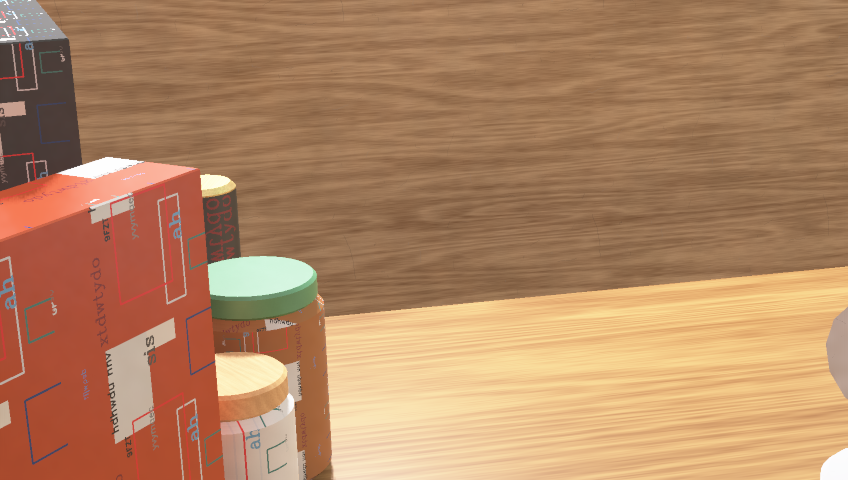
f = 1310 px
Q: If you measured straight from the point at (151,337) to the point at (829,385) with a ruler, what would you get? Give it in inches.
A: That's roughly 21 in.
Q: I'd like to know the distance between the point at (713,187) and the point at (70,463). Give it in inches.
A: Looks like 40 in.
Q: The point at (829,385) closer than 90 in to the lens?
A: Yes.
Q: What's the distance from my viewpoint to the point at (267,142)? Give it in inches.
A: 52 in, roughly.
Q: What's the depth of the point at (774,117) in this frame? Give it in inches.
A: Maybe 56 in.
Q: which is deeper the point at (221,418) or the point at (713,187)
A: It's the point at (713,187).
